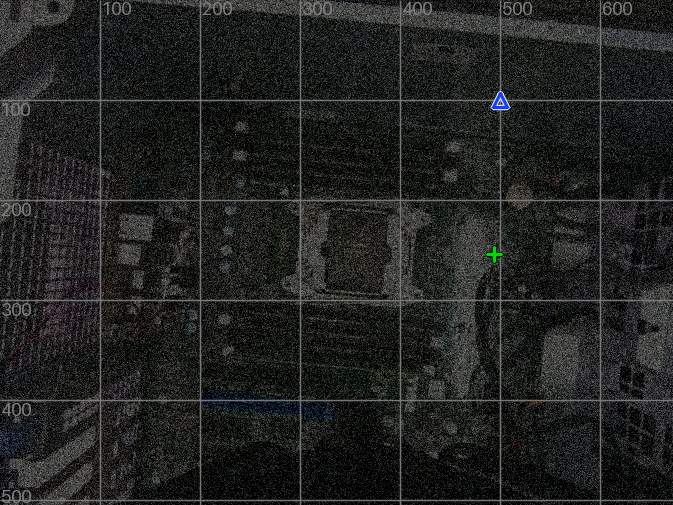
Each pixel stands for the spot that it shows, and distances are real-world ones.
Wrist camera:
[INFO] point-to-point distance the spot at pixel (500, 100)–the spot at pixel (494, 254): 0.11 meters.
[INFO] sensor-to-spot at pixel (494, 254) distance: 0.30 meters.
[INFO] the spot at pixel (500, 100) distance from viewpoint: 0.24 meters.
